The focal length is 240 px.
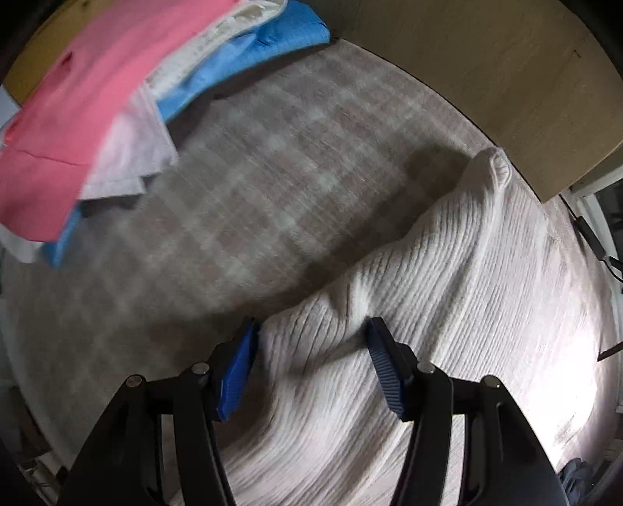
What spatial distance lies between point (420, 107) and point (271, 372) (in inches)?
9.18

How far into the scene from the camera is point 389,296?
120mm

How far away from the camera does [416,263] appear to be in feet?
0.397

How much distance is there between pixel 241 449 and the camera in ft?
0.320

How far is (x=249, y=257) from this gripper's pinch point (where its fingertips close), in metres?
0.054

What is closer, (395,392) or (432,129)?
(395,392)

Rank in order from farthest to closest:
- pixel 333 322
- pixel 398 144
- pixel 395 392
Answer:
pixel 398 144, pixel 333 322, pixel 395 392

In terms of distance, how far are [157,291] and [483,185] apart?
0.742 ft

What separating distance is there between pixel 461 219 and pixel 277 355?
0.131 metres

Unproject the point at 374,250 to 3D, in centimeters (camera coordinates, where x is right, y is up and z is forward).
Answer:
(3.9, 0.6, 14.3)

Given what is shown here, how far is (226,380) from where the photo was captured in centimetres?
7.4

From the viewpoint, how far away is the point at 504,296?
131 mm

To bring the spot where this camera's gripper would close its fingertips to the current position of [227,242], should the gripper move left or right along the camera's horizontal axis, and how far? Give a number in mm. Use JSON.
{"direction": "left", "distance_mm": 52}

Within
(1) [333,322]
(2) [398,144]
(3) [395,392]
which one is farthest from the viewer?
(2) [398,144]

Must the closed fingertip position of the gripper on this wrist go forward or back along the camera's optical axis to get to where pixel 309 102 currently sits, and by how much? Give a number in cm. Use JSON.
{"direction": "forward", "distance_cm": 3.3}

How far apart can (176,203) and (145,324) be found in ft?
0.282

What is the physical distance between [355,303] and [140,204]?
164mm

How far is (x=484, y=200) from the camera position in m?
0.121

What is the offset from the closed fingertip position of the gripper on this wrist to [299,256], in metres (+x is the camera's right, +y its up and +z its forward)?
(-0.008, 0.038, 0.010)

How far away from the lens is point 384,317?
12.0 centimetres

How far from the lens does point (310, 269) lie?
0.138 metres

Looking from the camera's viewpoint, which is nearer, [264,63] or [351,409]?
[351,409]

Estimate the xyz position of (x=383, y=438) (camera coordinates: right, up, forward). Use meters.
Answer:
(0.044, -0.110, 0.112)

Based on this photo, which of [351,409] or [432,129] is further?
[432,129]

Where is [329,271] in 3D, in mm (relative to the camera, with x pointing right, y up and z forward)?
(11, -7, 139)

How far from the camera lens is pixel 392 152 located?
15.6 cm
